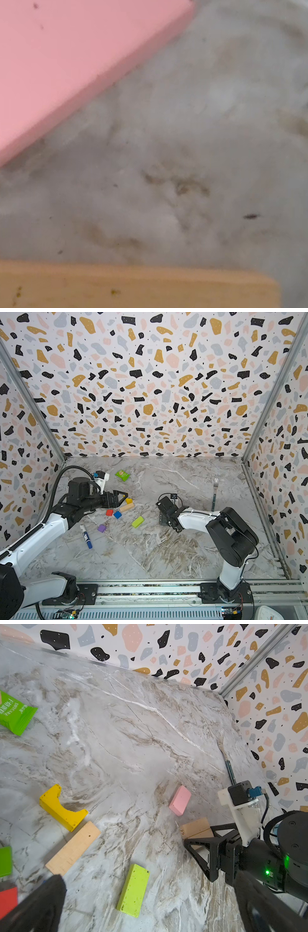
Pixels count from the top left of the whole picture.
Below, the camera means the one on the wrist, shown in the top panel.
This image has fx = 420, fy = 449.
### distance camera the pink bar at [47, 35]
Approx. 8.9 centimeters.

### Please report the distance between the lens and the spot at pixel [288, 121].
Approx. 10.6 centimeters.

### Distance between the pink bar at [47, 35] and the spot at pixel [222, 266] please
Approx. 6.4 centimeters.

